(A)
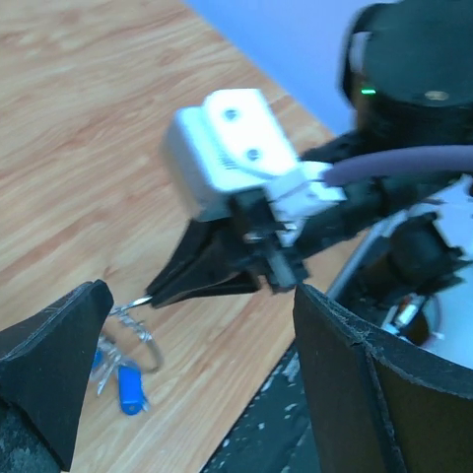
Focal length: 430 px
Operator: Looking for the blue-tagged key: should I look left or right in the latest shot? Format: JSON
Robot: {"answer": "left"}
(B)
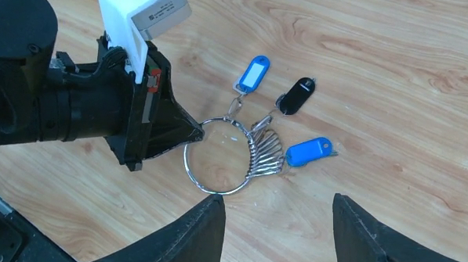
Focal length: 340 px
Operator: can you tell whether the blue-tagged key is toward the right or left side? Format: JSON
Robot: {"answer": "right"}
